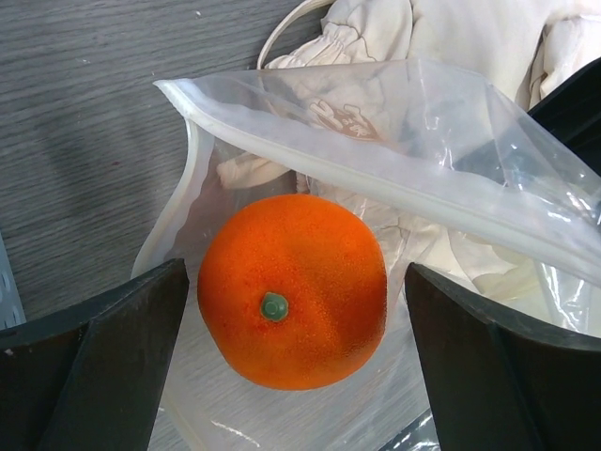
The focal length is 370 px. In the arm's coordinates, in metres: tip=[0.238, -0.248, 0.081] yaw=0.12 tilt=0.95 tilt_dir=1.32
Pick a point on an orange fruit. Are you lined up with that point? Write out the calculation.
Orange fruit: pixel (293, 272)
Where the gripper would land if lowered vertically: (295, 269)
Error right in the image ≈ -0.015 m
Error up in the image ≈ 0.003 m
Image right, in the arm's axes = (cos(yaw), sin(yaw)) = (cos(0.12), sin(0.12)) = (0.993, 0.120)
Image up, in the arm's axes = (-sin(yaw), cos(yaw)) = (-0.120, 0.993)
Move = error right × image right + error up × image up = -0.015 × (0.993, 0.120) + 0.003 × (-0.120, 0.993) = (-0.015, 0.001) m
New position = tip + move = (0.238, -0.248) + (-0.015, 0.001) = (0.223, -0.247) m
Distance to move = √((-0.015)² + 0.001²) = 0.015 m
Lined up (within 0.02 m)? 0.015 < 0.02, so yes
